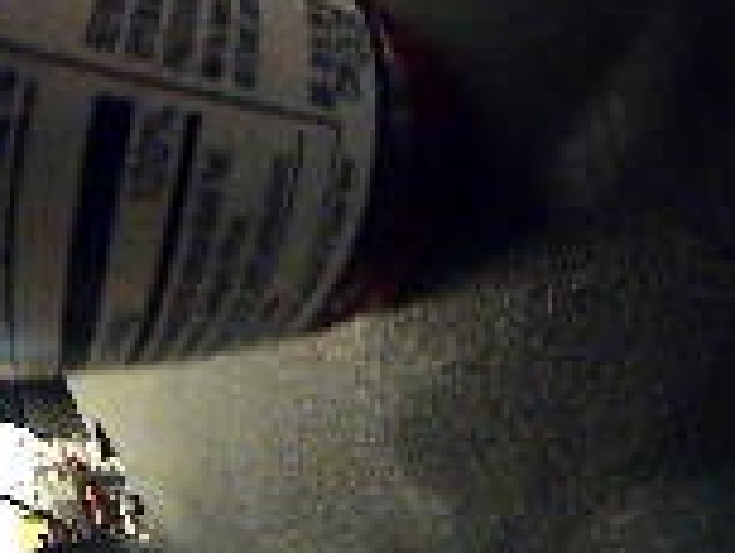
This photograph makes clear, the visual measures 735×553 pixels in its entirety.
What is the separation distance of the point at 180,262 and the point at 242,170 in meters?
0.010

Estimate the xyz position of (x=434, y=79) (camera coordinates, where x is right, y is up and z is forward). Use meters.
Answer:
(0.012, 0.032, 0.056)

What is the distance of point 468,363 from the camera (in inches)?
2.55

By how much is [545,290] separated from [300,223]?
0.038 m

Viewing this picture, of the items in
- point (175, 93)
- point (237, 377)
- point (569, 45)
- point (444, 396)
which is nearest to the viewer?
point (175, 93)

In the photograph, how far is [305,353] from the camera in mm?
91

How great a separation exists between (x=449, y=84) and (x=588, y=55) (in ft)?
0.079

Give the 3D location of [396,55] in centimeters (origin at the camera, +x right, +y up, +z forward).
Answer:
(0.5, 3.1, 4.7)

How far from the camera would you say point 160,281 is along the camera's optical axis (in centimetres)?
3.2

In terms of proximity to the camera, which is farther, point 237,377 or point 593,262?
point 237,377

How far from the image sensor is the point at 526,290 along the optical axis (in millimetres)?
57

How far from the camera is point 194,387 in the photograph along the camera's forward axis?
132 millimetres

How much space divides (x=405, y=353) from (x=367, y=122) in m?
0.045

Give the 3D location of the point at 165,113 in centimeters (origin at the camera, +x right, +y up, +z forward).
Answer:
(-1.5, 1.1, 2.3)

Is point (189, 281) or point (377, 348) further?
point (377, 348)

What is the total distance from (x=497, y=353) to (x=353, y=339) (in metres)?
0.030

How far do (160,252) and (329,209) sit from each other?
19mm

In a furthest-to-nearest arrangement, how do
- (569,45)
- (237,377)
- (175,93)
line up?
(237,377)
(569,45)
(175,93)

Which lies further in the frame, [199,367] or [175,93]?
[199,367]

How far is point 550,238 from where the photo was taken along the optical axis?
5.4 cm

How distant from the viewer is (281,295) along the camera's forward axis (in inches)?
1.82

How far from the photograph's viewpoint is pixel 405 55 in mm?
49

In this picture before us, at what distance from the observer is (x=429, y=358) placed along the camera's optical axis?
6.9 cm
